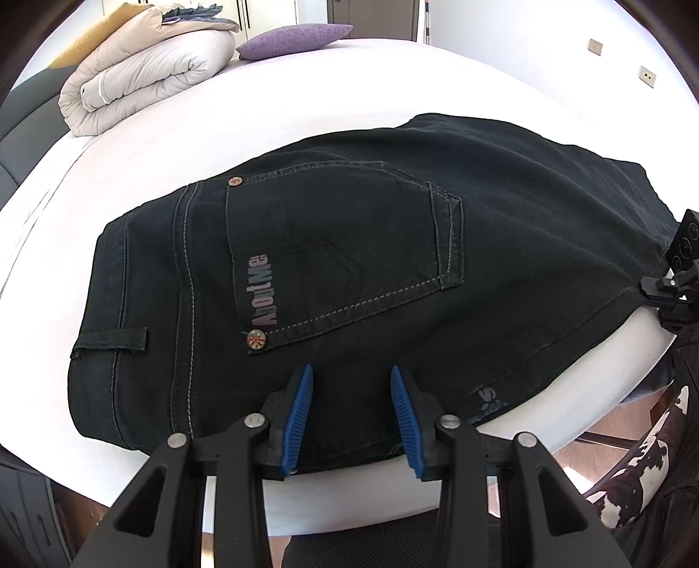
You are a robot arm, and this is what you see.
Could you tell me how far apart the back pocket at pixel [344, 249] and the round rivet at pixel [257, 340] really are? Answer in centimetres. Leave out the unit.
6.5
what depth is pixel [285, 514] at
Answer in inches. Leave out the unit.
3.9
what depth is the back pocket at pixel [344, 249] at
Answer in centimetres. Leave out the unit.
14.3
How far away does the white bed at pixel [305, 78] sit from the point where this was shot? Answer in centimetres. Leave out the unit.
38.9
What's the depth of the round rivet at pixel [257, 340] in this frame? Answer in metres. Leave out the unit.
0.125
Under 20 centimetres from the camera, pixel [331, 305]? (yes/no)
yes
